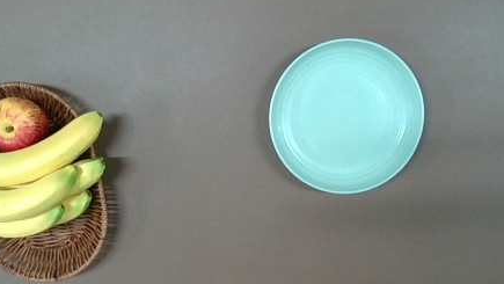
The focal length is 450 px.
[request] From one position equally far from both, which of the plate located at x=345, y=103 or the apple would still fit entirely in the frame at a tighter zoom?
[reply] the apple
[request] Which would hide a larger part of the camera image when carried close to the lens, the plate located at x=345, y=103 or the apple?
[reply] the plate
[request] If an object at the centre and the apple were listed from right to left, would the apple be listed after or before the centre object?
[reply] after
[request] With the camera held level facing north, which way from centre lies the apple, east or west?
[reply] west
